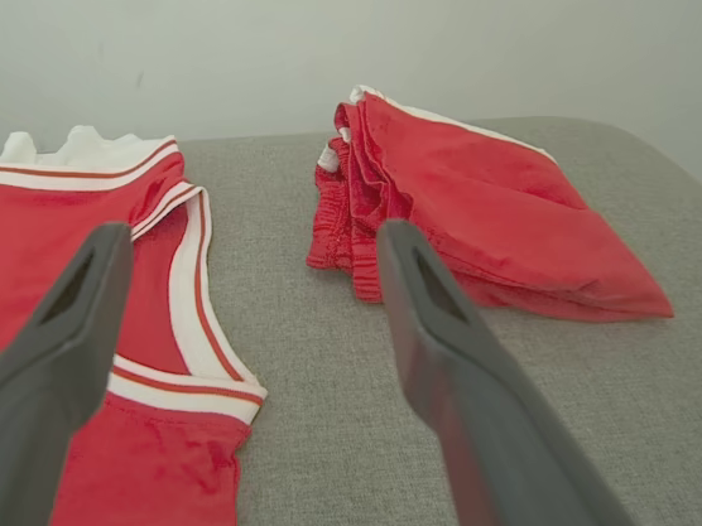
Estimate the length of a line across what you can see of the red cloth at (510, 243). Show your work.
Real size: about 19.1 cm
Endpoints: (316, 177), (666, 297)
Size in the image = sqrt((666 - 316)^2 + (297 - 177)^2) = 370 px
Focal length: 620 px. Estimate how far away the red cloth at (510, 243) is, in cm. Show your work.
Distance from the camera = focal length * real size / size in the image = 620 * 19.1 / 370 = 32.0 cm
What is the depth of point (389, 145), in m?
0.345
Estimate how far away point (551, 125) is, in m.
0.529
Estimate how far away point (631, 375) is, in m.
0.279
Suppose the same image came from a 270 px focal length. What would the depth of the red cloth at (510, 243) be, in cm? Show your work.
Distance from the camera = focal length * real size / size in the image = 270 * 19.1 / 370 = 13.9 cm
